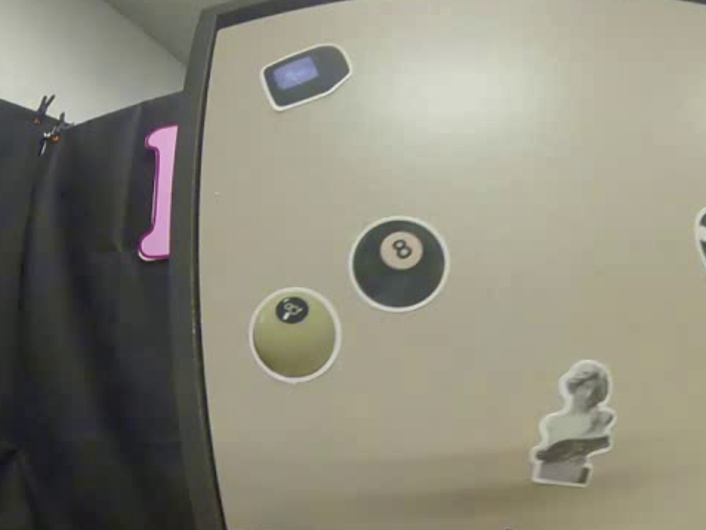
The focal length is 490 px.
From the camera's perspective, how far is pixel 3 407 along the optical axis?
0.726 metres

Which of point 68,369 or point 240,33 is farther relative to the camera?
point 68,369

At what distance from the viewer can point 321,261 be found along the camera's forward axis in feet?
0.707

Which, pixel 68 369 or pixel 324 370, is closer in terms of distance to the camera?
pixel 324 370

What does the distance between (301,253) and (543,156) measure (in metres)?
0.125

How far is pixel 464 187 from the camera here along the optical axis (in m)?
0.210

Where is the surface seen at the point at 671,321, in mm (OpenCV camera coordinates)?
(145, 23, 179)

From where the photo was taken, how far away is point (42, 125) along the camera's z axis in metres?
0.910

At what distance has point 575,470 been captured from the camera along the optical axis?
17.5cm

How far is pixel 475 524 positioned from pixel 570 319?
0.377 ft

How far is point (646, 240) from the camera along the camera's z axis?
189 mm

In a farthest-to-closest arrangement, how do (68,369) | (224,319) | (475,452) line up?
(68,369), (224,319), (475,452)

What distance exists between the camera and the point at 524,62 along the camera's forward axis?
0.219 meters

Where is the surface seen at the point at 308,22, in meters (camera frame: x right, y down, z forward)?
(-0.028, -0.167, 0.250)

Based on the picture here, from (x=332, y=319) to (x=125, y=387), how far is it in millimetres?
701

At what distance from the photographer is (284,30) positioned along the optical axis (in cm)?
25.1

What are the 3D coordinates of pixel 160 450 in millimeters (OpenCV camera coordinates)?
(-344, 351, 717)

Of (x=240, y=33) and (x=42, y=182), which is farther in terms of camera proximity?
(x=42, y=182)

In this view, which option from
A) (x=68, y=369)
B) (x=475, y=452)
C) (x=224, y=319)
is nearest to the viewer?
(x=475, y=452)

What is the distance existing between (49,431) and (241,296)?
2.659 feet

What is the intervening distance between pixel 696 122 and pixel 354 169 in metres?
0.186

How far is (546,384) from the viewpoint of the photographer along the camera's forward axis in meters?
0.185

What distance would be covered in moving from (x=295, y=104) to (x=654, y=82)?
19.5 cm
